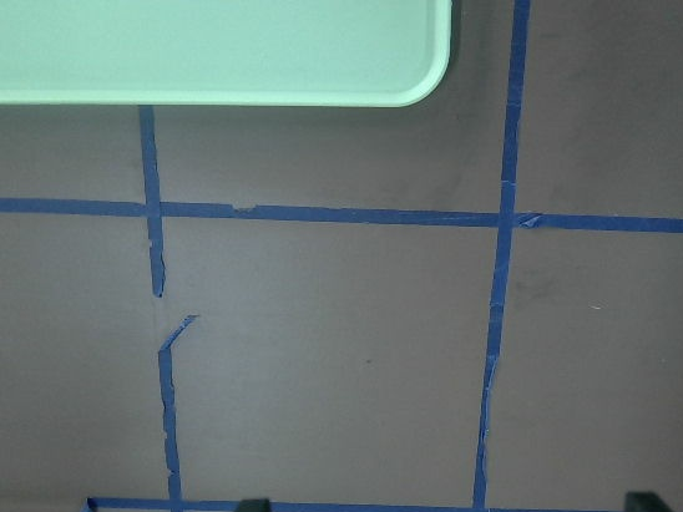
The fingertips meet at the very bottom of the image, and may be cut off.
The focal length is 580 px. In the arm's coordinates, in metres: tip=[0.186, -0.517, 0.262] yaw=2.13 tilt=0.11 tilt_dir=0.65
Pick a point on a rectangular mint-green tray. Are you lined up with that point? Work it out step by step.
Rectangular mint-green tray: at (283, 52)
Going straight down, the gripper lands at: (416, 303)
Error right in the picture ≈ -0.081 m
Error up in the picture ≈ 0.168 m
Picture right, in the arm's axes = (cos(yaw), sin(yaw)) = (cos(2.13), sin(2.13)) = (-0.531, 0.848)
Picture up, in the arm's axes = (-sin(yaw), cos(yaw)) = (-0.848, -0.531)
Move = error right * picture right + error up * picture up = -0.081 * (-0.531, 0.848) + 0.168 * (-0.848, -0.531) = (-0.099, -0.158) m
Target = tip + move = (0.186, -0.517) + (-0.099, -0.158) = (0.087, -0.675) m
Distance to move = sqrt((-0.099)^2 + (-0.158)^2) = 0.186 m
Lined up (within 0.02 m)? 0.186 >= 0.02, so no
